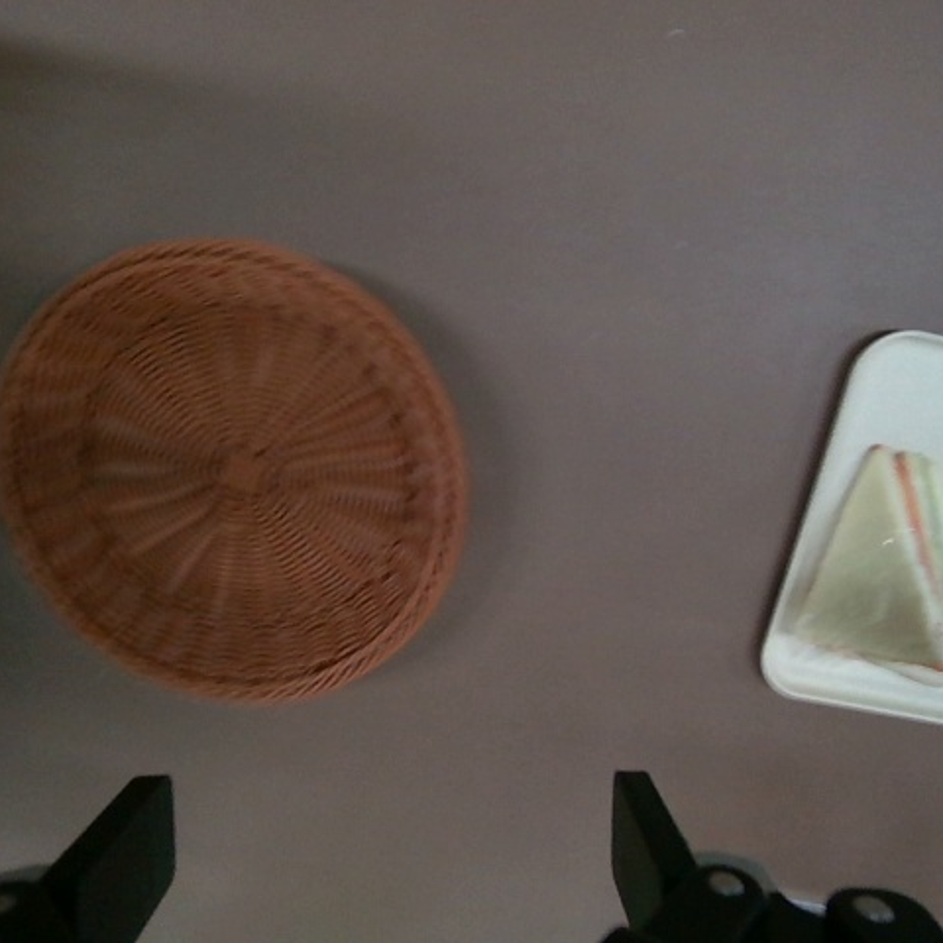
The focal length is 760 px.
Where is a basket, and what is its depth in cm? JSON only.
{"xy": [230, 462], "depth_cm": 50.0}
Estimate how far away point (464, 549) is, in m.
0.528
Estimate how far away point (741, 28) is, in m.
0.444
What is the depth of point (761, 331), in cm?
48.9
